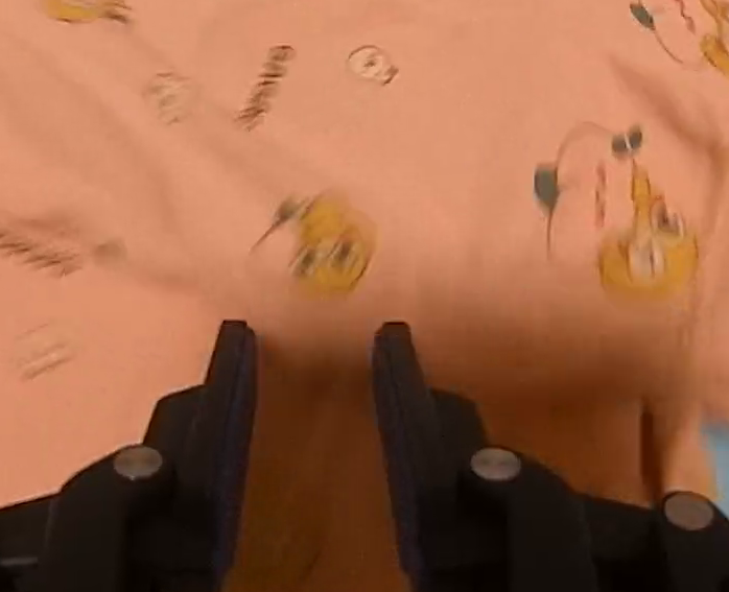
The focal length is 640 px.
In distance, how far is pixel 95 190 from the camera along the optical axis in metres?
0.150

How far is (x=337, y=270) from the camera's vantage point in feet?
0.460

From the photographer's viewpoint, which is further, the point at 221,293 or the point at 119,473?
the point at 221,293

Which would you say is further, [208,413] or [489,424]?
[489,424]

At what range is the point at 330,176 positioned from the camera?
0.149 metres

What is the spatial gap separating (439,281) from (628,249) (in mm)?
45

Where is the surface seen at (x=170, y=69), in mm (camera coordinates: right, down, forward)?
(-53, -62, 162)

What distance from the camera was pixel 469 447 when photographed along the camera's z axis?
0.091 m

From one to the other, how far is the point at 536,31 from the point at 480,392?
100 millimetres

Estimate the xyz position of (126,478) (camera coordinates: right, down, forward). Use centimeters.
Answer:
(-3.0, 2.5, 7.7)

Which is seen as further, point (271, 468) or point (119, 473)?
point (271, 468)

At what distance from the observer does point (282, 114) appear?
0.156 meters

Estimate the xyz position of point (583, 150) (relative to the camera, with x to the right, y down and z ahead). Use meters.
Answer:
(0.054, -0.034, 0.148)

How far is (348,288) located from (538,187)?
0.166 ft

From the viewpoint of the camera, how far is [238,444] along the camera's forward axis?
9.4cm

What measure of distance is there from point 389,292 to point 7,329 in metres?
0.090

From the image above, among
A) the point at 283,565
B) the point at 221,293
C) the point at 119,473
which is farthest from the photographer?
the point at 221,293

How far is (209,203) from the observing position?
0.147 metres

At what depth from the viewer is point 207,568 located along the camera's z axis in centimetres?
7.1

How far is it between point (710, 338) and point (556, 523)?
0.255ft

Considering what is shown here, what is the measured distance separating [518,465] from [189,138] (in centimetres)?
11.5

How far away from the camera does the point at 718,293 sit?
13.2 cm

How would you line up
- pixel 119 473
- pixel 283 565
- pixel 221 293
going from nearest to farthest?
pixel 119 473
pixel 283 565
pixel 221 293
